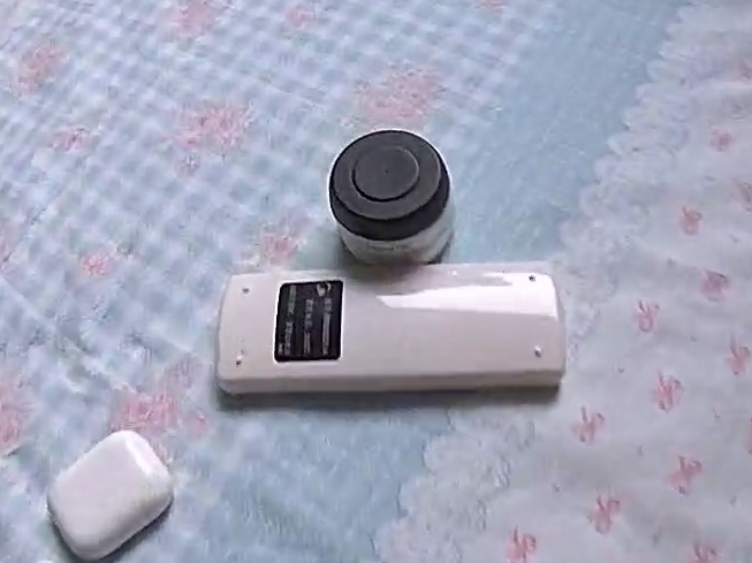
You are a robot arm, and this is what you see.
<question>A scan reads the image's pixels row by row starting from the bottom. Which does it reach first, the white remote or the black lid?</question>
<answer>the white remote</answer>
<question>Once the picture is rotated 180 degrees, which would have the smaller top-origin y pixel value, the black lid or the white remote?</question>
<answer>the white remote</answer>
